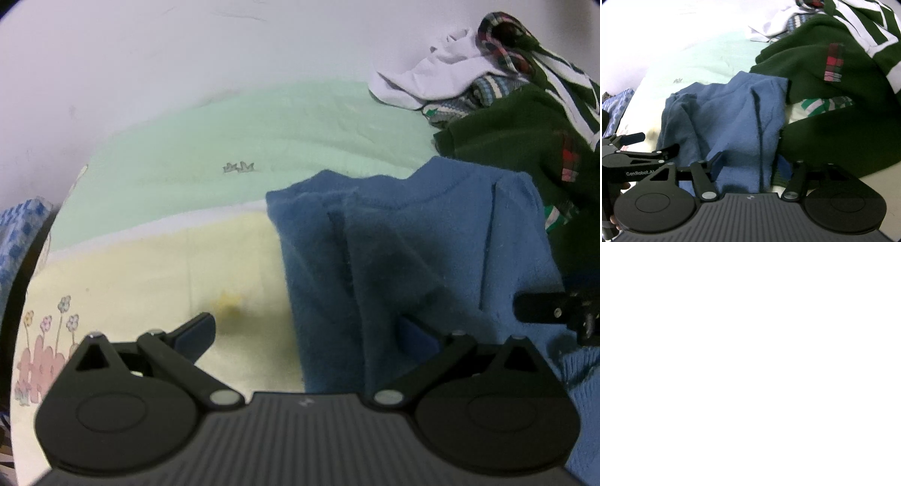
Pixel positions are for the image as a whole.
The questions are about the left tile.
<question>which of pixel <508, 222> and the bed sheet located at <187, 156> does the camera see from farther away</question>
<answer>bed sheet located at <187, 156></answer>
<question>Depth of pixel <413, 164> from the viewer? (Unit: centimetres) Just the number.</question>
<answer>24.9</answer>
<question>How far is pixel <513, 229> from me, looking through this camera? (Unit: centimetres) Just the number.</question>
<answer>15.8</answer>
<question>How far away does pixel <213, 44> sit from the point where this was shot? (Unit: centimetres) Just the number.</question>
<answer>28.0</answer>
